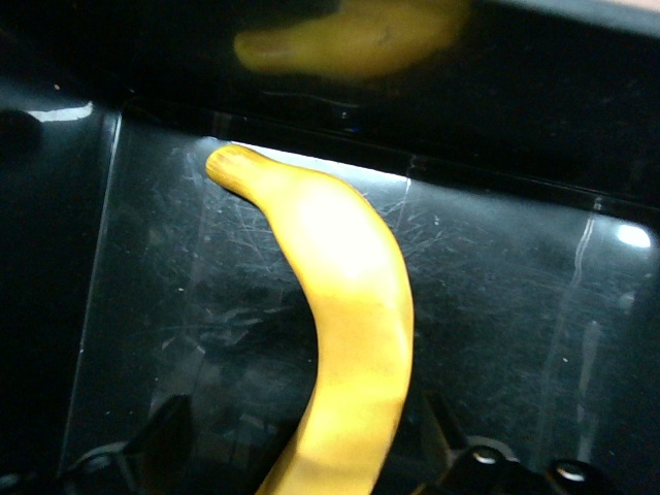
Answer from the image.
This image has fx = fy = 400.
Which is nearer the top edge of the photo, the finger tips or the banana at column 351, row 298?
The banana at column 351, row 298
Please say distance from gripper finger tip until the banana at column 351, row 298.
Roughly 57 mm
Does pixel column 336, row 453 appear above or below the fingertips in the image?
Below
